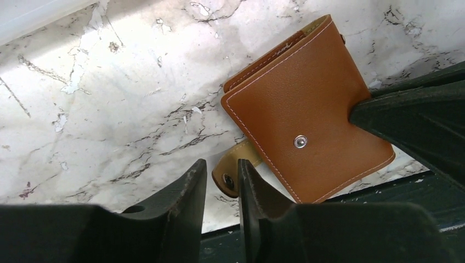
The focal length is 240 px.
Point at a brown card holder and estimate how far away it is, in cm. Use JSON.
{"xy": [289, 98], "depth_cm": 13.8}
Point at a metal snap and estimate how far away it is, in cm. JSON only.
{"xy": [228, 181], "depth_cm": 15.8}
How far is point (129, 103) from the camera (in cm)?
14.4
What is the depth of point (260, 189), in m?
0.09
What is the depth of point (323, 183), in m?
0.16
